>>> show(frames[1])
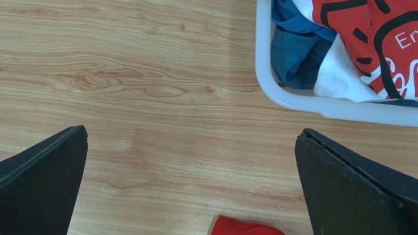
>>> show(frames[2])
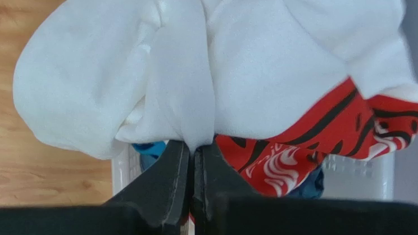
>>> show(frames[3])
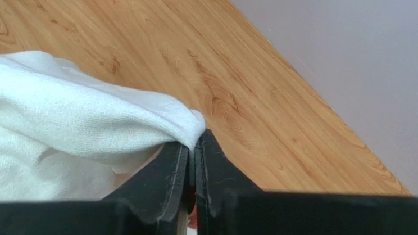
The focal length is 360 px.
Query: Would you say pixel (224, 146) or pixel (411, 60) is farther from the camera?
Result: pixel (224, 146)
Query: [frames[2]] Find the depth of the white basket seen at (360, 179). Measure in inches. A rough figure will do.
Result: 15 in
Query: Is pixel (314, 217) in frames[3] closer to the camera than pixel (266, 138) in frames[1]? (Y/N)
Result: Y
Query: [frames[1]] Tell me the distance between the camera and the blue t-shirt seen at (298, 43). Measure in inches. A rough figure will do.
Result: 14 in
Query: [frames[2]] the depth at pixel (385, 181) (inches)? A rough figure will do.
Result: 14 in
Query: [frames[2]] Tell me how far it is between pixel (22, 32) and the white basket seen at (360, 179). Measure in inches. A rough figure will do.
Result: 15 in
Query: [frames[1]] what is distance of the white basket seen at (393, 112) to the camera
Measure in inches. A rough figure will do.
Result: 13 in
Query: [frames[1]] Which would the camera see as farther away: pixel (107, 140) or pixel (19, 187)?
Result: pixel (107, 140)
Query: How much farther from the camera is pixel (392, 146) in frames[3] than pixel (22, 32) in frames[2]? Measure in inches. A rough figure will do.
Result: 8 in
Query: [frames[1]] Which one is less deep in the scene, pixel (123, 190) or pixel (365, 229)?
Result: pixel (365, 229)
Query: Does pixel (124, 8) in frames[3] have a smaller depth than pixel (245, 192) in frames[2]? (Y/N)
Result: N
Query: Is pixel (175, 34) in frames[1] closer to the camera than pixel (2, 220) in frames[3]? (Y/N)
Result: N
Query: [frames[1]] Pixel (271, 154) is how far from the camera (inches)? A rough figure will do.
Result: 17 in
